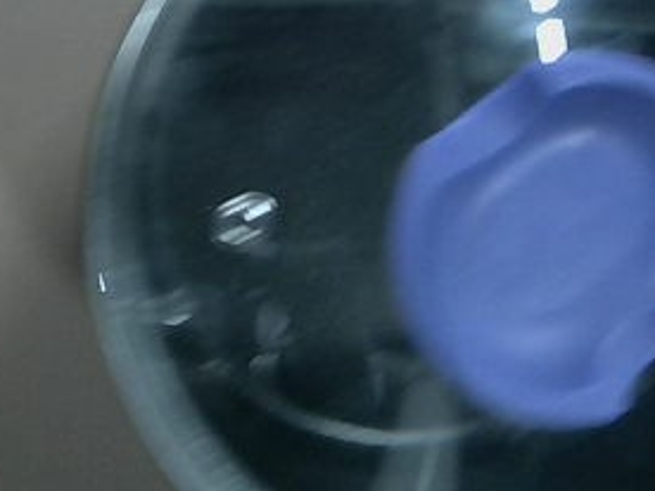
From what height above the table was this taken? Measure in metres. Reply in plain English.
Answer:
The camera is at 0.323 metres.
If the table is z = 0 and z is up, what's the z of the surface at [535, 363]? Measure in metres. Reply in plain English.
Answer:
It's 0.132 metres up.
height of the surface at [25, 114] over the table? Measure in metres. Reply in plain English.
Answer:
It's 0.000 metres up.
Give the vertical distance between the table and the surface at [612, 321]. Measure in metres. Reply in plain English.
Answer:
It's 0.131 metres up.
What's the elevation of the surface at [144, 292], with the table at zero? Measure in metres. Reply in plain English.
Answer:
Its height is 0.080 metres.
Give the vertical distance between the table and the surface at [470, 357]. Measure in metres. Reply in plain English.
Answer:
Its height is 0.132 metres.
